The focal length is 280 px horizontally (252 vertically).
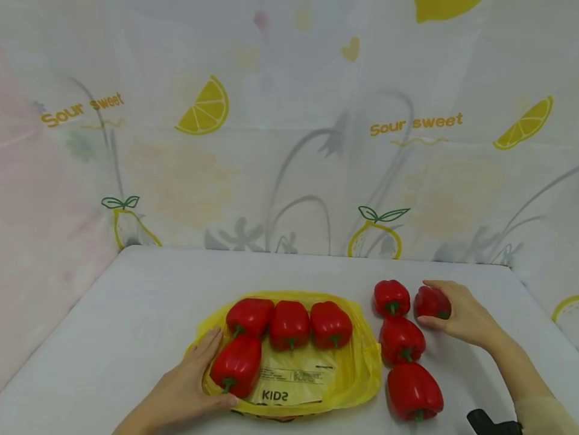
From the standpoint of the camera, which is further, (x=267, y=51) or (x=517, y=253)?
(x=517, y=253)

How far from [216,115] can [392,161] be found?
1.130ft

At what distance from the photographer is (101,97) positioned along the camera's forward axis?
529 mm

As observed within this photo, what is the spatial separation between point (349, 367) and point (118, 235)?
1.991ft

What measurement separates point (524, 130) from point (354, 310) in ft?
1.580

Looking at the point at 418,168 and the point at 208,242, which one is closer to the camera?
the point at 418,168

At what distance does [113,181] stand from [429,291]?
705 mm

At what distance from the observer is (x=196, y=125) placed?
1.723ft

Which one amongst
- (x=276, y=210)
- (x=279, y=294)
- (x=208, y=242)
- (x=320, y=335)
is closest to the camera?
(x=320, y=335)

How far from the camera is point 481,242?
2.113 feet

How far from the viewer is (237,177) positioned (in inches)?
23.31

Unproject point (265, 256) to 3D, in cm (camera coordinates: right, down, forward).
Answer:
(-5.8, 10.7, 71.6)

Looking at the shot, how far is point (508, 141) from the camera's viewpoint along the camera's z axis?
50.0 centimetres

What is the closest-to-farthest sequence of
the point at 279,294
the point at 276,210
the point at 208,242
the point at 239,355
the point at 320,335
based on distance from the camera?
the point at 239,355 → the point at 320,335 → the point at 279,294 → the point at 276,210 → the point at 208,242

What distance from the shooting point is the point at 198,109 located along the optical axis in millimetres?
508

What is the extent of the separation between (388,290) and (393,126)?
0.350 meters

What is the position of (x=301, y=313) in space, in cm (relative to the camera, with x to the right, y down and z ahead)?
(2.2, 18.9, 50.5)

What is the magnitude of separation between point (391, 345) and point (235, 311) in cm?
27.1

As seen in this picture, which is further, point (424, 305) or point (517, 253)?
point (517, 253)

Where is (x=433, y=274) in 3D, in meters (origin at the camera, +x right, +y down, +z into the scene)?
(0.360, 0.160, 0.683)

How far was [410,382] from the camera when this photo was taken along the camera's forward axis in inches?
15.70

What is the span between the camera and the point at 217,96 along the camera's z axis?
495mm

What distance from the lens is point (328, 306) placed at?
0.525 metres
